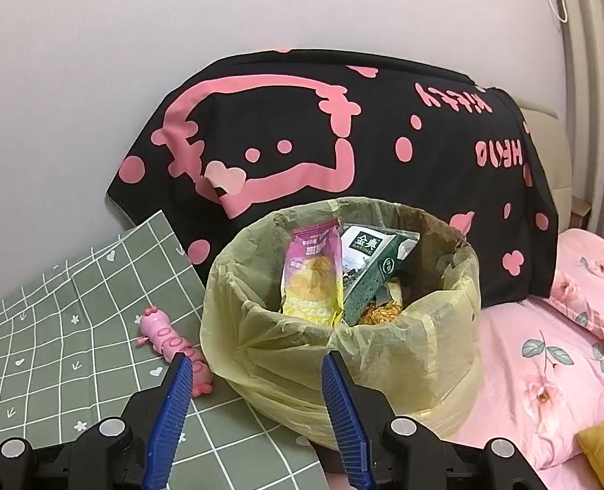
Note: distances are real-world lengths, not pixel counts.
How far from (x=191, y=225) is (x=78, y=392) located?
0.280 metres

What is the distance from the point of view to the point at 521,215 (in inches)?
32.27

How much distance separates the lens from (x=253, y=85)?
0.461 m

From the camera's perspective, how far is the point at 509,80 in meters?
0.927

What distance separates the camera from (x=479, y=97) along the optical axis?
0.734 meters

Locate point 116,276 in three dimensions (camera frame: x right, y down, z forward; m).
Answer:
(-0.247, 0.039, 0.417)

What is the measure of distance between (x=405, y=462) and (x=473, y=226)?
71.8 cm

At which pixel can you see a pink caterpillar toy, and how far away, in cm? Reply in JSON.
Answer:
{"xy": [172, 340], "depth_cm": 34.7}

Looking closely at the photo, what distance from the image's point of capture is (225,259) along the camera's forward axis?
11.64 inches

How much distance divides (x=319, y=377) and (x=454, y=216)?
1.725 feet

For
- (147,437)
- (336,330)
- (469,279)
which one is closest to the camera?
(147,437)

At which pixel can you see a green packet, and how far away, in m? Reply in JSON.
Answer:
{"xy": [374, 257], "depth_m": 0.319}

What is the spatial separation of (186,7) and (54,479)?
0.585 m

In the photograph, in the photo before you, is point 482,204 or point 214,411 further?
point 482,204

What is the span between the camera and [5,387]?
0.279 meters

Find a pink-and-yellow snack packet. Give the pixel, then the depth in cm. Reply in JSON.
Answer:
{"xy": [312, 274], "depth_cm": 31.4}

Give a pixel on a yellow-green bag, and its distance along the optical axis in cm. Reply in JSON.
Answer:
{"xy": [268, 324], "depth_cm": 23.2}

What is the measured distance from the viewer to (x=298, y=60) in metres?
0.518

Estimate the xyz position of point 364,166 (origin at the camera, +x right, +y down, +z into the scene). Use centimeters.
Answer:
(9.4, -11.6, 50.2)

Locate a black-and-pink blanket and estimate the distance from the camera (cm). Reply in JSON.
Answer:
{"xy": [340, 139], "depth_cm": 48.2}

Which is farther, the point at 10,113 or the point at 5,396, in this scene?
the point at 10,113

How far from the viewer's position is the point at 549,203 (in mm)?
769
